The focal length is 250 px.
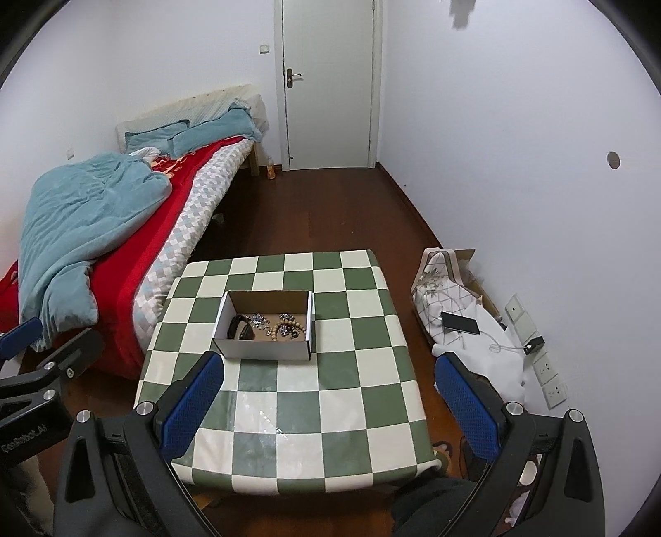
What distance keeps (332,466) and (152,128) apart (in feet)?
9.33

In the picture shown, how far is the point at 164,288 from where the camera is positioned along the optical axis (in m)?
0.64

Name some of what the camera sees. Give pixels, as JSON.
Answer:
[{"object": "dark band", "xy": [241, 329]}, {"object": "wooden bead bracelet", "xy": [289, 326]}]

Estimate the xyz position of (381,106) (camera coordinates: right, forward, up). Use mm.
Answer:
(505, 1998, 1675)

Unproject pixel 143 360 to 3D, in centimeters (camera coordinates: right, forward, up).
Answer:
(-54.1, 57.1, -23.3)

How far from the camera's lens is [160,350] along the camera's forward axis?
47.5 cm

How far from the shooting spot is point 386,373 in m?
0.46

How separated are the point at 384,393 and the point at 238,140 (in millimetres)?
1946

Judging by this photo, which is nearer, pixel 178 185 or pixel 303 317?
pixel 303 317

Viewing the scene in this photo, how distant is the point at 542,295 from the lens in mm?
627

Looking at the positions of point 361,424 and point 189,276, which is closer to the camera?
point 361,424

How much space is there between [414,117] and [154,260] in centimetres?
172.3

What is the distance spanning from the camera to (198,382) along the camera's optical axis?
0.279ft

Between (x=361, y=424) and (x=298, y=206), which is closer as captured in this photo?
(x=361, y=424)

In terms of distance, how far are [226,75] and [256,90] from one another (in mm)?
345

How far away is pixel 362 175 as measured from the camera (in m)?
2.32

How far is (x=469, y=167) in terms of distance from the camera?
3.180ft

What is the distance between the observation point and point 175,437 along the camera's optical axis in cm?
6.2
